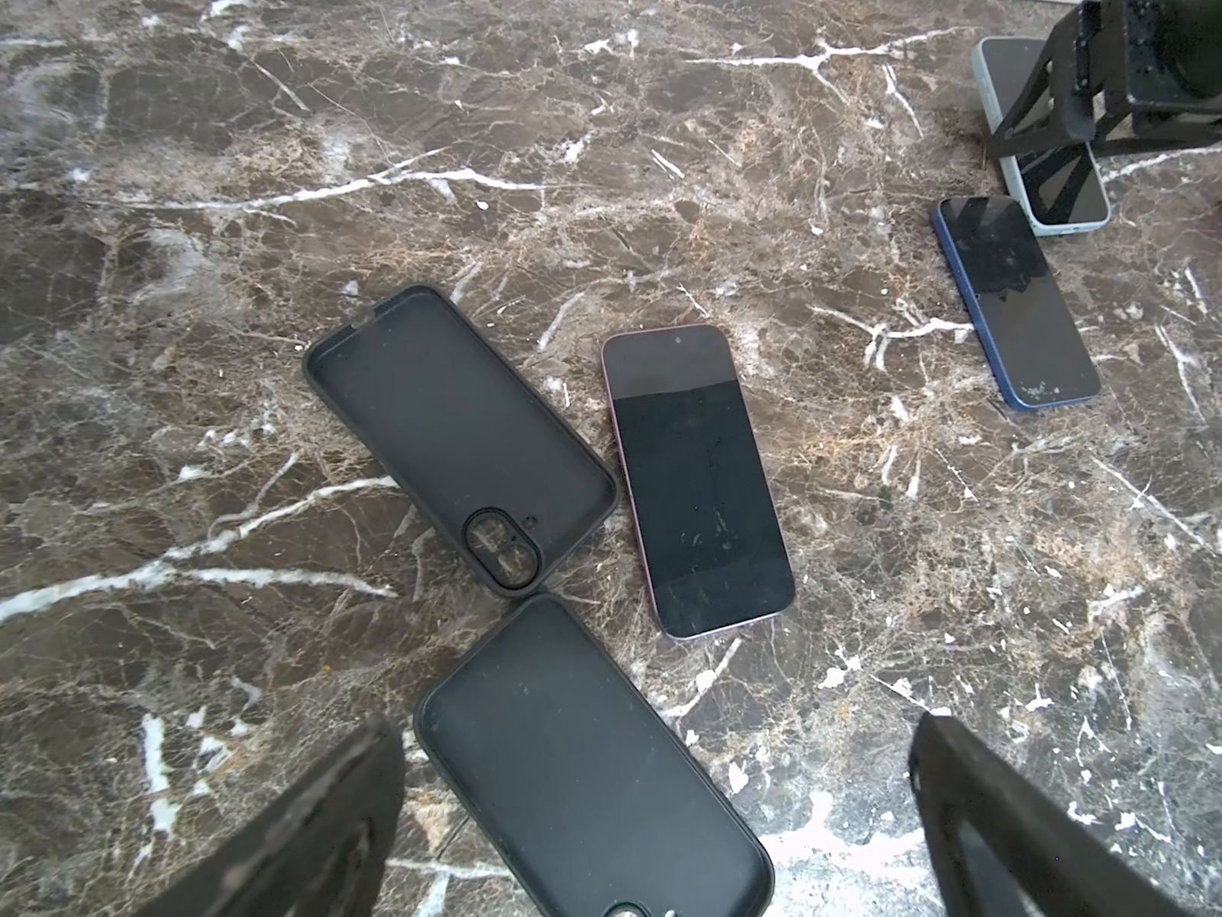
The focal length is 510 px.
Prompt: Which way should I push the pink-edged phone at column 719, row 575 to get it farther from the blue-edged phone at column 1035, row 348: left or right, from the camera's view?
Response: left

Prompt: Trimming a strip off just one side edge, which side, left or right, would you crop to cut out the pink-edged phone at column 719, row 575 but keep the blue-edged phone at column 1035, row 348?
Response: left

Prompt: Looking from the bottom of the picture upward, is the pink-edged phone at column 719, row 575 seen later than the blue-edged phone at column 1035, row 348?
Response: no

